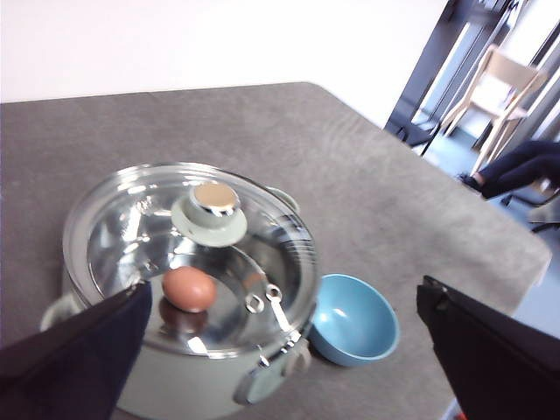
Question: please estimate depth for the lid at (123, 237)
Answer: About 41.1 centimeters

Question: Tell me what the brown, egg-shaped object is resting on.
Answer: It appears to be resting on the glass lid of the pot.

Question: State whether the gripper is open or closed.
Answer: It is open.

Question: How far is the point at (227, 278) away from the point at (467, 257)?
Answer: About 48.5 centimeters

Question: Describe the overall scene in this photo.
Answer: A light-coloured pot with a metal-rimmed glass lid sits on a dark grey table, with a brown, egg-shaped object on the lid and a small blue cup or bowl beside the pot. Two dark gripper fingers reach in from the left and right edges. Wooden chair parts and what looks like a person's dark-clothed leg are visible in the background at the right.

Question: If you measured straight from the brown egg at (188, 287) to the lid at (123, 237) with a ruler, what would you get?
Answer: About 8.4 centimeters

